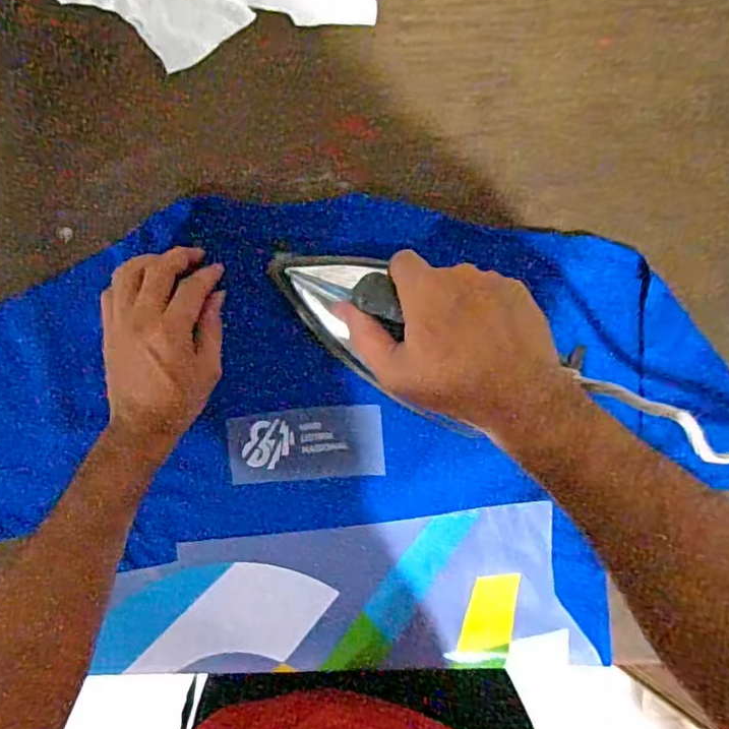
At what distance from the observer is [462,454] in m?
0.489

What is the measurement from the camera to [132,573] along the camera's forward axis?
0.460 meters

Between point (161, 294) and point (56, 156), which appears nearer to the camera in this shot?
point (161, 294)

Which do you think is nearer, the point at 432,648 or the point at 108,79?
the point at 108,79

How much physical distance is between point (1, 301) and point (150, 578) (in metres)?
0.264

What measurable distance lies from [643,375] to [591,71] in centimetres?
24.4

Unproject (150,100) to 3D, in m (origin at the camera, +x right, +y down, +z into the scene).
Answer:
(-0.167, -0.202, 0.457)

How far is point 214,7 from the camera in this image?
46.2cm

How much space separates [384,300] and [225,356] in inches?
6.34

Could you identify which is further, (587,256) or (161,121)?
(587,256)

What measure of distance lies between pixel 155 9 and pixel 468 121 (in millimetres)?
253

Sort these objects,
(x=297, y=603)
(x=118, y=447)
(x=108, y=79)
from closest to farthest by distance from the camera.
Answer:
(x=118, y=447), (x=108, y=79), (x=297, y=603)

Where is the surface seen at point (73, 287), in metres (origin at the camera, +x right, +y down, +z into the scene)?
(-0.242, -0.064, 0.467)

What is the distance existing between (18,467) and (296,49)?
409mm

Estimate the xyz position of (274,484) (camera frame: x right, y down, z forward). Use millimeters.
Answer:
(-79, 104, 493)

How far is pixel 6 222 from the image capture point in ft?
1.498

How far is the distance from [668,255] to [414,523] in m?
0.309

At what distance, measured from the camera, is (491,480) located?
483 millimetres

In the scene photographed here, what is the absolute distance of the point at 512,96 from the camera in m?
0.512

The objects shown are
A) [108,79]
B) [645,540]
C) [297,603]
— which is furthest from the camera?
[297,603]

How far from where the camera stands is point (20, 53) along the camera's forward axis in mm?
441

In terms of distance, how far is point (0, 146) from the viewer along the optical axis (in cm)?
44.7

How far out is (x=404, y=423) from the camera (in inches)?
19.64
